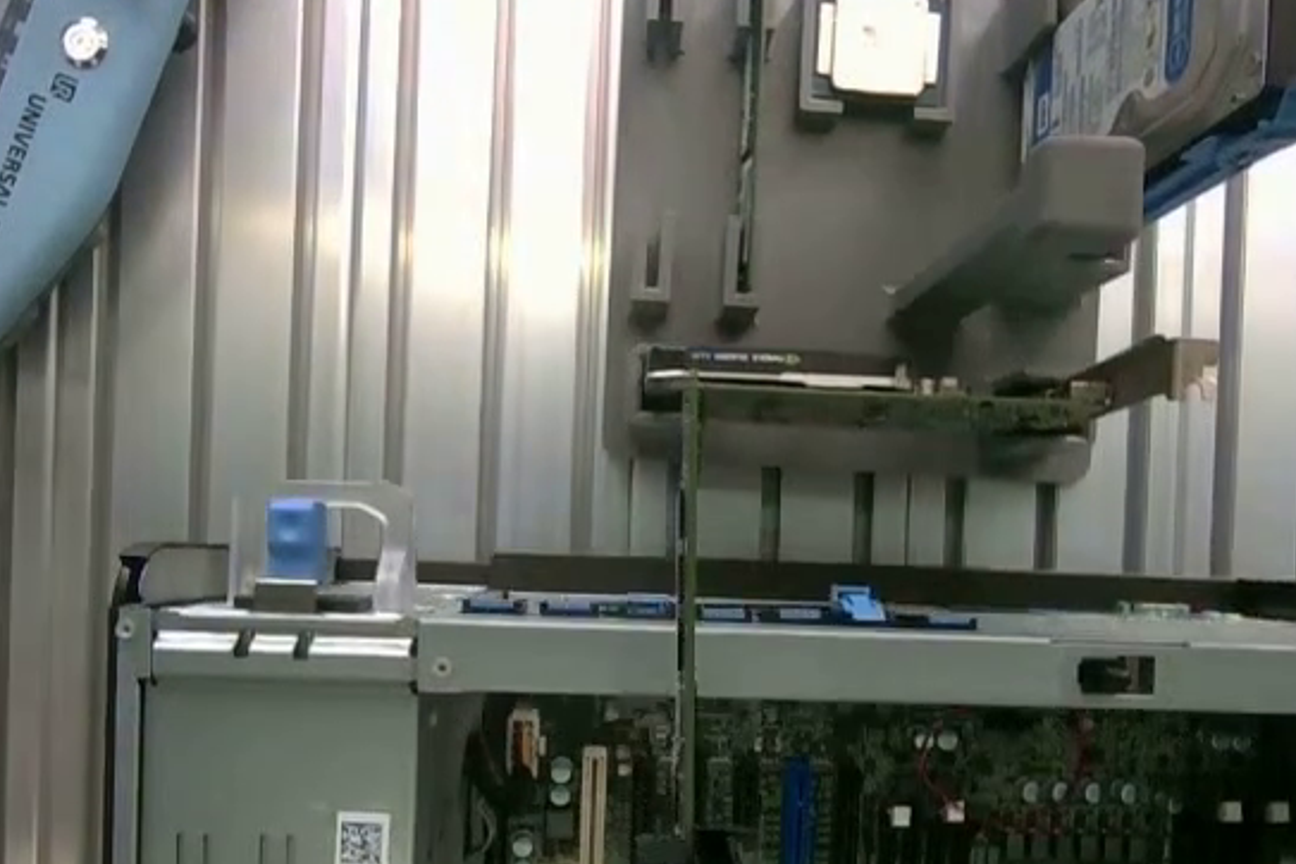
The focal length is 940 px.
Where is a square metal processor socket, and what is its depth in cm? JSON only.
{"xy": [889, 29], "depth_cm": 37.6}
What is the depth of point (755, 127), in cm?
37.9
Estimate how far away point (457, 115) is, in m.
0.390
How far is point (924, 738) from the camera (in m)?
0.376
